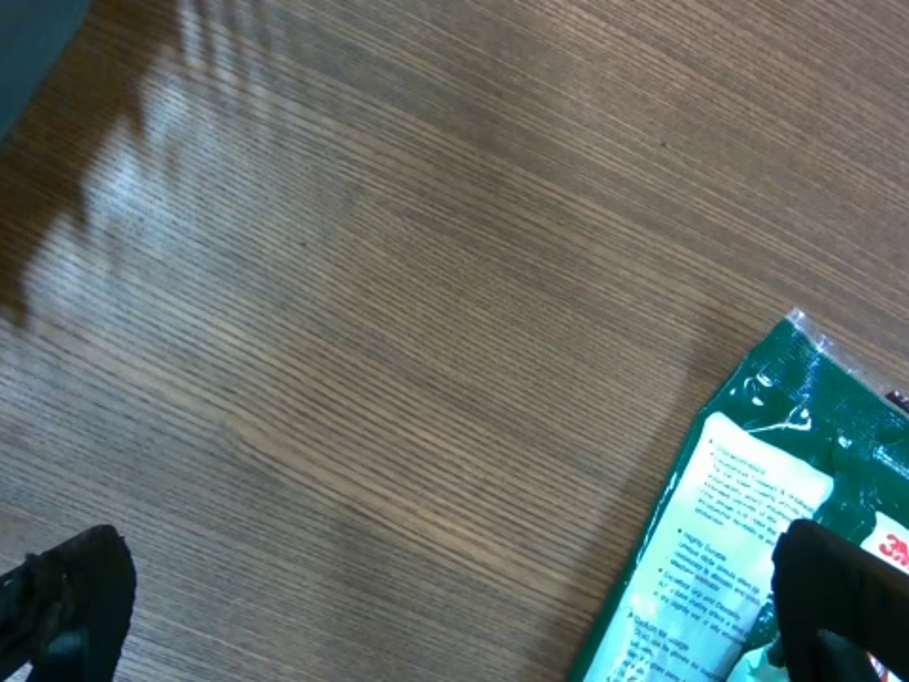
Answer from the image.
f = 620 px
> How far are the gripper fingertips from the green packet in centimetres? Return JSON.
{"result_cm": 18.9}
